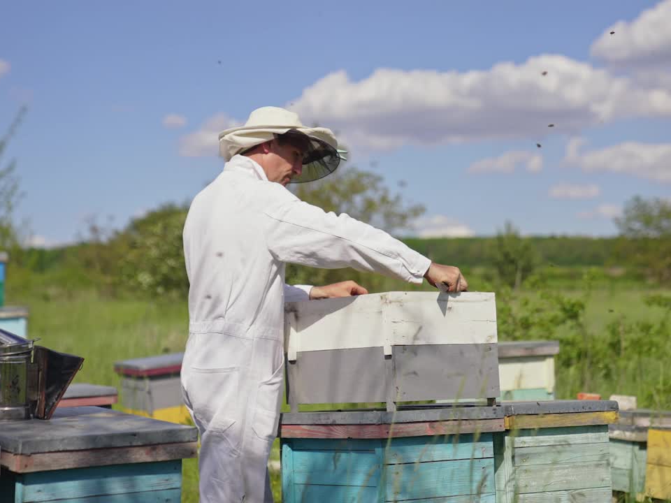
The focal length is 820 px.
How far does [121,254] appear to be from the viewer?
32.8 m

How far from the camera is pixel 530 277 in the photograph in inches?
313

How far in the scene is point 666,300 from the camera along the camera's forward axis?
795 cm

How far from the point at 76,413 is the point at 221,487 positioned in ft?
3.12

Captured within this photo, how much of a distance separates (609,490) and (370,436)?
49.7 inches

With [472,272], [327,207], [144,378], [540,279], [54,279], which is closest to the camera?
[144,378]

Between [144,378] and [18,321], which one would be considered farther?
[18,321]

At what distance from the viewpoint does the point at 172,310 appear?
20.9m

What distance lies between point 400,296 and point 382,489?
2.31 feet

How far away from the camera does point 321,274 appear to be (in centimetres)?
1558

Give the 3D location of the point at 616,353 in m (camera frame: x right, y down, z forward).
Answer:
(2.72, 0.99, 7.84)

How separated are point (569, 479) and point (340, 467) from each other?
1041 mm

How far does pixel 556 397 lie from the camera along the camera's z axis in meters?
7.18

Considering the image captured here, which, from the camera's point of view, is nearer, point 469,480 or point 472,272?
point 469,480

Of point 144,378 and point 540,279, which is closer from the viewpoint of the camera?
point 144,378

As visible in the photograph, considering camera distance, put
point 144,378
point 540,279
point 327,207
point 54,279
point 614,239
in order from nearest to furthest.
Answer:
point 144,378
point 540,279
point 327,207
point 54,279
point 614,239

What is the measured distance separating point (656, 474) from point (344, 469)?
7.72ft

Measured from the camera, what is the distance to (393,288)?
10679 mm

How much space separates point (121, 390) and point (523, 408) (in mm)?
4872

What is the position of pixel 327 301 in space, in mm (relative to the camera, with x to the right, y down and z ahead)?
(-31, 192, 3149)

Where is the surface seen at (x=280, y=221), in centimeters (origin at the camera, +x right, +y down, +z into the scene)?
(-20, -11, 301)

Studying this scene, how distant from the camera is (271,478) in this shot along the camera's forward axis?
5623mm

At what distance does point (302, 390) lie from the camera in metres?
3.28
